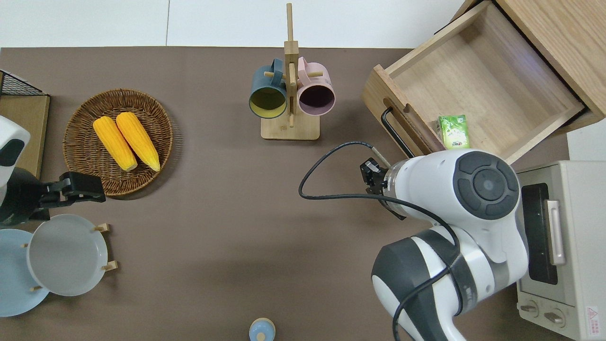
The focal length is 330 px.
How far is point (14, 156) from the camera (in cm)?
35.2
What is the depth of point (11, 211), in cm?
37.4
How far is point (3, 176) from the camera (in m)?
0.345
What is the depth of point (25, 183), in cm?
38.8
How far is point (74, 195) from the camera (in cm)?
46.1
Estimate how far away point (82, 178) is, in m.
0.444
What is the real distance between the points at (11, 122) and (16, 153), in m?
0.032
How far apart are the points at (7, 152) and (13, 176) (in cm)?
4.7
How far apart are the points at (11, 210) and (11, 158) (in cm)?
6.7
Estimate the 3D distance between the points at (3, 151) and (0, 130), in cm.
2.2
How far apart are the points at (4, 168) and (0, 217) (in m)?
0.063
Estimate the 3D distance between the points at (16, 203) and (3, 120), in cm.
9.6
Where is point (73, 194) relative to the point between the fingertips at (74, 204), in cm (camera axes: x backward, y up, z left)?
6.0, 2.0, -4.1
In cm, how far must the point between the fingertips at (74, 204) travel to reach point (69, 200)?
7.8
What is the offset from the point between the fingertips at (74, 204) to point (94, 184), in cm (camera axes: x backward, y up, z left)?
4.9, 3.4, -6.4
